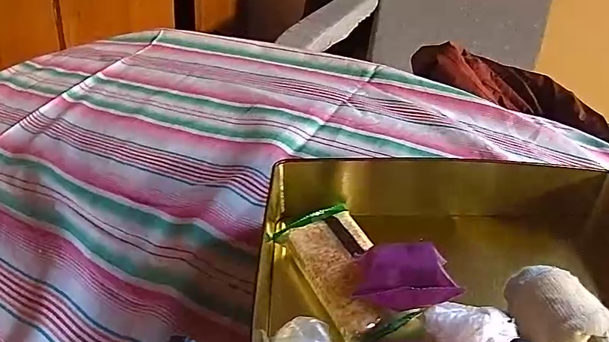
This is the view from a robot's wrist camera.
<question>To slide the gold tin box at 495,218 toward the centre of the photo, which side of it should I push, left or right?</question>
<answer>Right</answer>
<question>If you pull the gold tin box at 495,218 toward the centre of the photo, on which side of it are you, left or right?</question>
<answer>Left</answer>
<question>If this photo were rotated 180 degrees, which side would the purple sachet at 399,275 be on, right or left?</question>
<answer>Left</answer>
